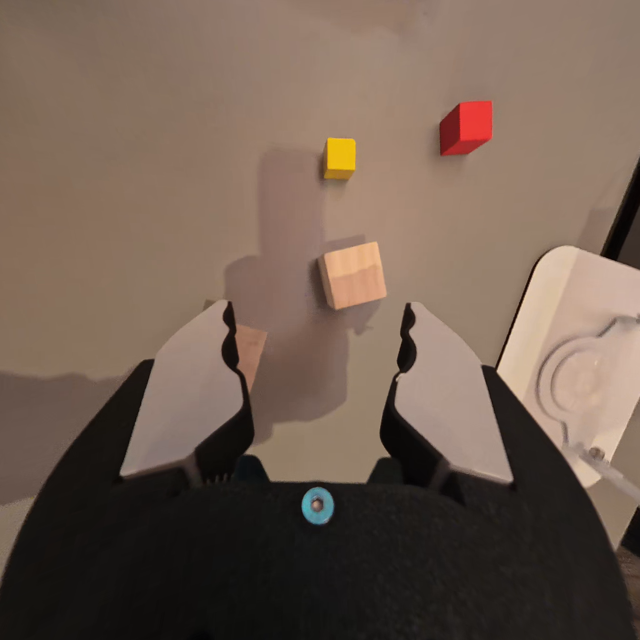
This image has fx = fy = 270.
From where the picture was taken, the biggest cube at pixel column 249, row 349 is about 0.176 m away.
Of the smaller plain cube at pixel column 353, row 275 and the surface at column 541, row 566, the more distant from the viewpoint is the smaller plain cube at pixel column 353, row 275.
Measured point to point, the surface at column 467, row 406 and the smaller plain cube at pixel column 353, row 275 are 0.124 m apart.
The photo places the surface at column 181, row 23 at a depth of 0.180 m.
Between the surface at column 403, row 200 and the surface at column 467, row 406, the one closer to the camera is the surface at column 467, row 406.
